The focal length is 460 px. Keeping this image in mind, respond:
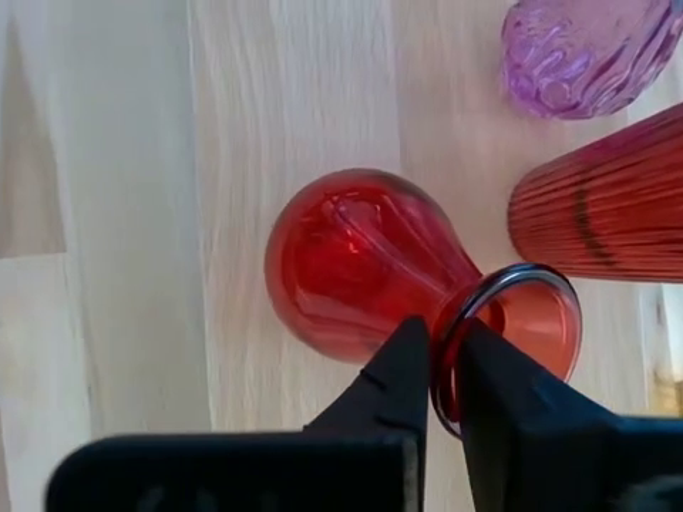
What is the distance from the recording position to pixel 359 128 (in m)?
0.201

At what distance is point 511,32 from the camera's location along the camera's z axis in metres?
0.170

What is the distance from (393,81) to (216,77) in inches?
2.93

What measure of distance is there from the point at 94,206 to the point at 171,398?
0.103 meters

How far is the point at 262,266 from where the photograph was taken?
0.199 meters

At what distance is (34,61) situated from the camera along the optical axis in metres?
0.243

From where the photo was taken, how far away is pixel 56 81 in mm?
243

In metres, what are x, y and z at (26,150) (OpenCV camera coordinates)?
(-0.152, -0.052, 0.242)

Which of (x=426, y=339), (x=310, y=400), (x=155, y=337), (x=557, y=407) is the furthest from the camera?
(x=155, y=337)

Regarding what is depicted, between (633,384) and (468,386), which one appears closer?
(468,386)

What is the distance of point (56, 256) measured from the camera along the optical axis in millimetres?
241

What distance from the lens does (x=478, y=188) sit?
20.2 centimetres

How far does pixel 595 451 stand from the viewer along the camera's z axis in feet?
0.125

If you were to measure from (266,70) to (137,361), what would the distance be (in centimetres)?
15.4

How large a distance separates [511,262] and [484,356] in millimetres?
136

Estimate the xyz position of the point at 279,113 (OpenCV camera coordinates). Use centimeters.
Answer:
(-2.6, -6.1, 20.0)

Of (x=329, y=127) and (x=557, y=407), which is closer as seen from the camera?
(x=557, y=407)
